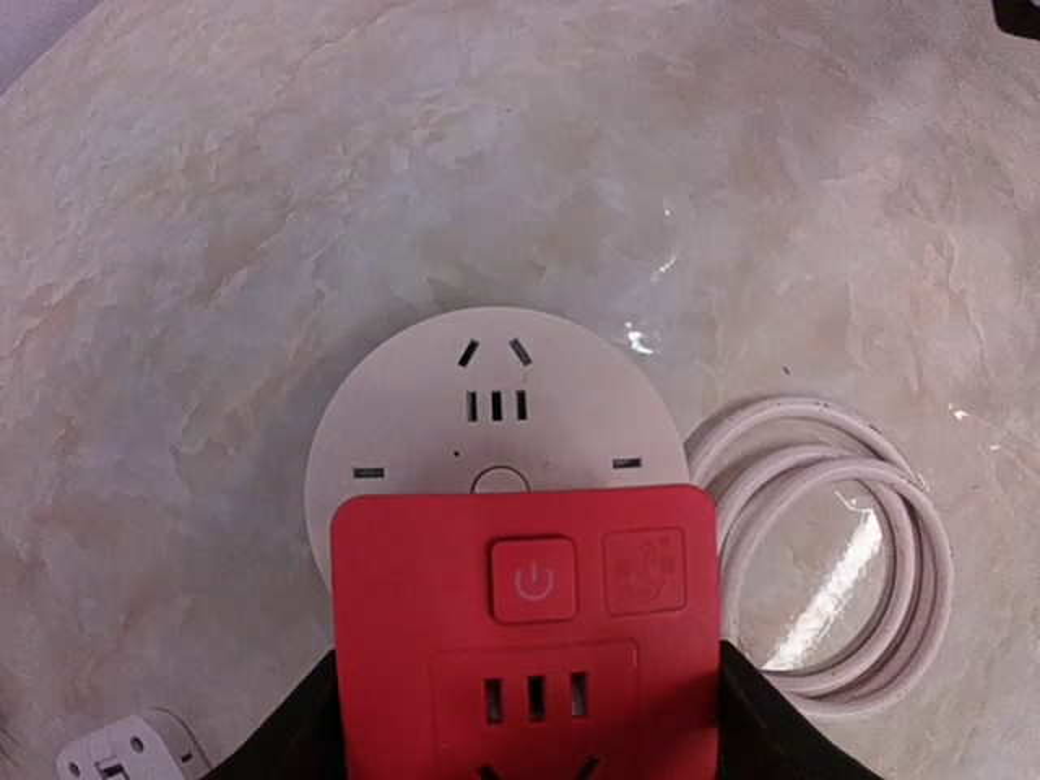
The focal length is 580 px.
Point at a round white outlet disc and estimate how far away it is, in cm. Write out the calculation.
Position in the image: (481, 398)
Edges: (308, 471), (644, 375)
Apparent size = √((644 − 308)² + (471 − 375)²) = 349 px
Physical size ≈ 9.1 cm
Depth = focal length × physical size / apparent size = 580 × 9.1 / 349 = 15.1 cm
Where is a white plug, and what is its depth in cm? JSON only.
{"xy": [150, 746], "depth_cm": 13.7}
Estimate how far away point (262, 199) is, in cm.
20.1
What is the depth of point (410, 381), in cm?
14.6
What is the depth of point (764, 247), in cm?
19.5
